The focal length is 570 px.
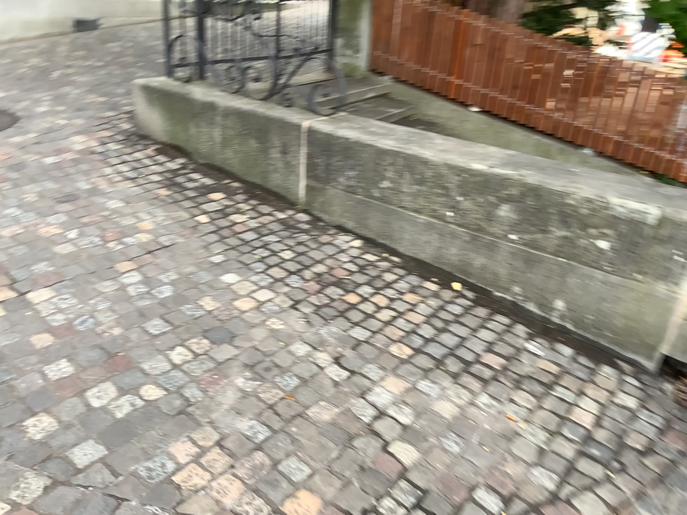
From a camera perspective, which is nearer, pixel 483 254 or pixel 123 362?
pixel 123 362

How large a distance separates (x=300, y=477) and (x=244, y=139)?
2422 mm

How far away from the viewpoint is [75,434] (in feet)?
5.88

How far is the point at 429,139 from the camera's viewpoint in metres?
3.11

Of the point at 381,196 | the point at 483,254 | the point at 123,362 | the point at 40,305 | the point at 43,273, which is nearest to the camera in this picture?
the point at 123,362

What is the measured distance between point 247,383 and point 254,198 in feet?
5.71

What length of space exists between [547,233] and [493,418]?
994 millimetres

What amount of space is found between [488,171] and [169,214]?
1.79 metres

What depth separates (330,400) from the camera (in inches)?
82.5

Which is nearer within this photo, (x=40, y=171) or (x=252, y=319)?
(x=252, y=319)

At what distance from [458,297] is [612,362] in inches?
29.8

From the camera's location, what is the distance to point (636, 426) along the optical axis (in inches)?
87.2

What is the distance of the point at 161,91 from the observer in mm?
4059

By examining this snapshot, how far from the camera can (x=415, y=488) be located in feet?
5.80

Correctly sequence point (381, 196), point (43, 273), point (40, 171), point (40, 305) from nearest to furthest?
1. point (40, 305)
2. point (43, 273)
3. point (381, 196)
4. point (40, 171)

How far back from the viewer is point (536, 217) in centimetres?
269

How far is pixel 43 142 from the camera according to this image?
3.93 m

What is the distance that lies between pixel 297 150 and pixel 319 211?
390 mm

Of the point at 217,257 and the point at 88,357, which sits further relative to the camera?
the point at 217,257

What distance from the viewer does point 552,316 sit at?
2779 millimetres

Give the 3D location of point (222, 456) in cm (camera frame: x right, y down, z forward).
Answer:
(-36, 63, 179)

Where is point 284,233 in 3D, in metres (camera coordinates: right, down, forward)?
(-0.31, -0.14, 3.27)

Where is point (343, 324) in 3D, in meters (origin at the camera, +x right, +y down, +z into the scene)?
(0.03, 0.30, 2.55)
